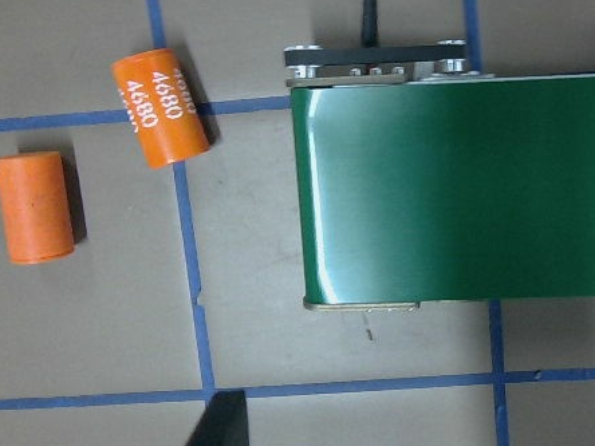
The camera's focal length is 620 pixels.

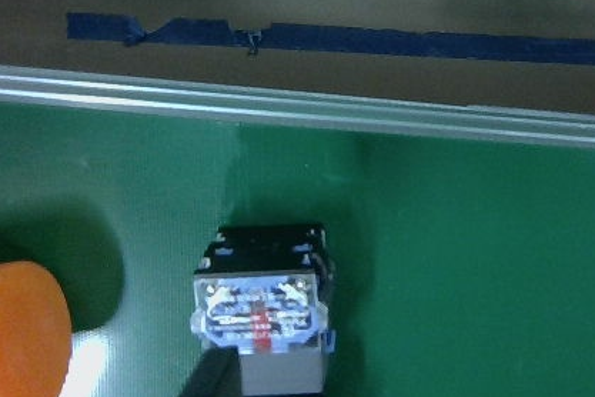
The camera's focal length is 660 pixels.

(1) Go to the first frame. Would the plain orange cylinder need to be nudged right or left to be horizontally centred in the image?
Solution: Right.
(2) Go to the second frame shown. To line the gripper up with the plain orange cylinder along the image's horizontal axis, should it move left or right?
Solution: Left.
